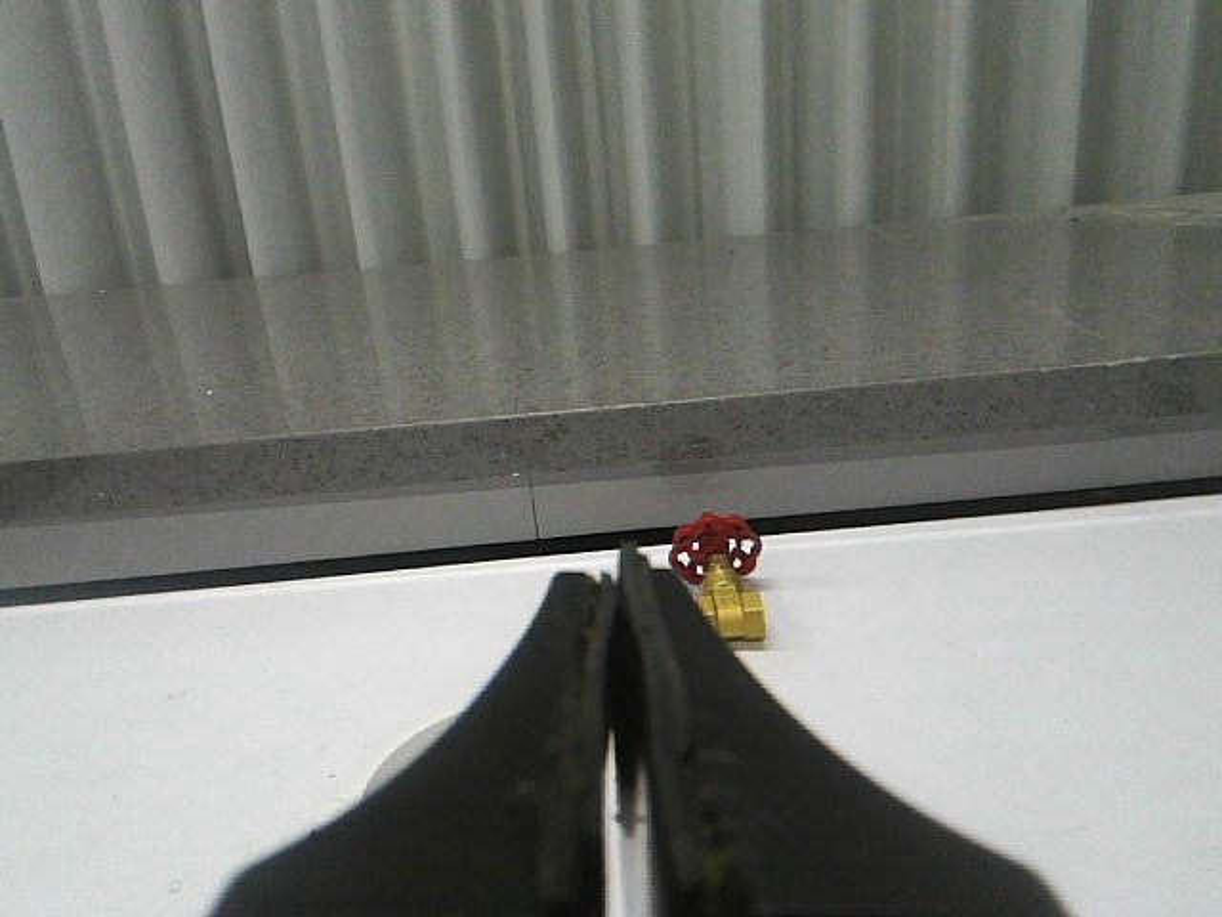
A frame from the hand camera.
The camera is 27.5 centimetres above the table.
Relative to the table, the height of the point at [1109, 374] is 8.8 centimetres.
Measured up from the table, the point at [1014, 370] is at 9.6 centimetres.
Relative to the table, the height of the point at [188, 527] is 4.0 centimetres.
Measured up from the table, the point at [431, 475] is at 6.2 centimetres.
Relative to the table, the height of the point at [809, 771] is 22.2 centimetres.
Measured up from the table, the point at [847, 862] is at 22.6 centimetres.
